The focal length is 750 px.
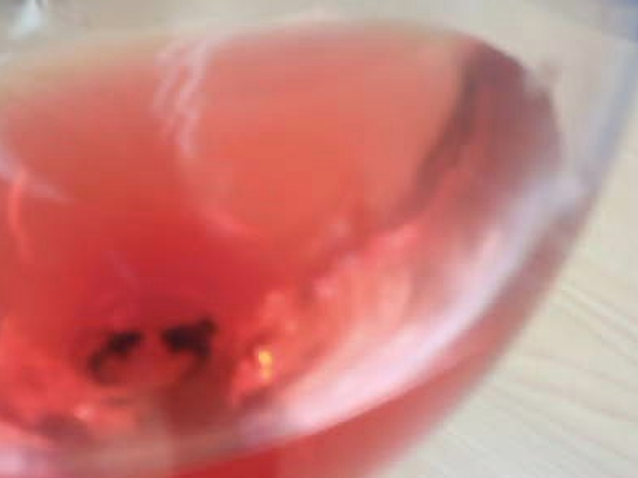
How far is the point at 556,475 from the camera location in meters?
0.267

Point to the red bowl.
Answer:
(178, 307)

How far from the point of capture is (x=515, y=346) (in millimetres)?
321

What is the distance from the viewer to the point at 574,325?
33.0cm

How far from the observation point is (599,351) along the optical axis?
31.6cm

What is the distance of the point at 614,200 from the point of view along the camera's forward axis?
41.1 centimetres

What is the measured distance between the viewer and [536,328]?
33.0 centimetres

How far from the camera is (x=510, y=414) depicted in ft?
0.955

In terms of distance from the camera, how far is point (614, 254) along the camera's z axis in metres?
0.370
